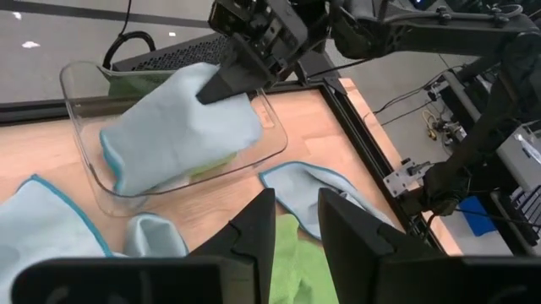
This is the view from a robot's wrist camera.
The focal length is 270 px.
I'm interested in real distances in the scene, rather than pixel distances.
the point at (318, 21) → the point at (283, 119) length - 29.0 cm.
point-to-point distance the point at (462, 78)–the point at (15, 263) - 126.8 cm.
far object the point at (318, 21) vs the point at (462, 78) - The point at (462, 78).
